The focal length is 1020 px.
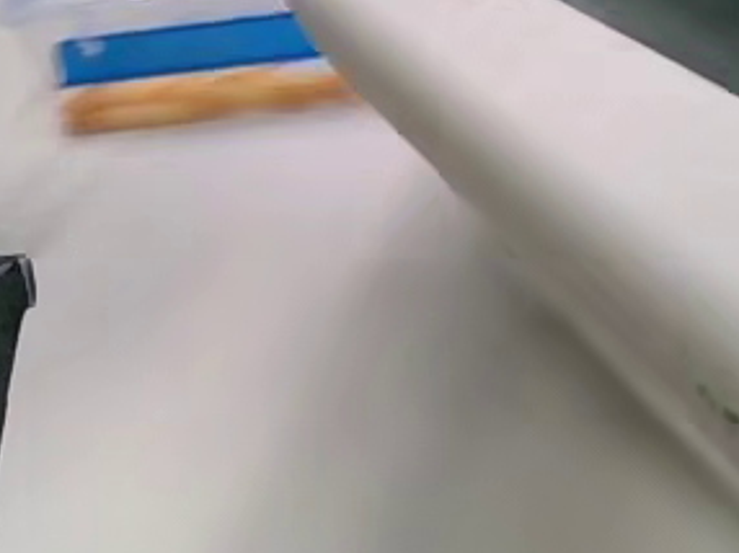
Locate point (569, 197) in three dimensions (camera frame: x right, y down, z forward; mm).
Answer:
(20, -8, 105)

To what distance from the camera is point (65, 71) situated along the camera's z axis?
432 millimetres

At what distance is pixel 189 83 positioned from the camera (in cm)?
43.3

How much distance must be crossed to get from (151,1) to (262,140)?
8.2cm

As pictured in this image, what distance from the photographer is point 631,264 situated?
94 millimetres

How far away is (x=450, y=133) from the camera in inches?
5.08

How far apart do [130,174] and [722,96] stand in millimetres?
374

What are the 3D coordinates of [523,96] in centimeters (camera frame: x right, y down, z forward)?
(1.8, -2.1, 12.0)

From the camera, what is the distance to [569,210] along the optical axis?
10.4 centimetres

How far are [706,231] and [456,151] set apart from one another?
4.6cm

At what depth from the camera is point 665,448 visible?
27.0cm

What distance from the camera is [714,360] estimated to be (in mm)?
85

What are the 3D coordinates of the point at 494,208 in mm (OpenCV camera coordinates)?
(16, -9, 128)

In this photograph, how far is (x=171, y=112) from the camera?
0.444m

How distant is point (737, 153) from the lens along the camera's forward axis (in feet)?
0.318
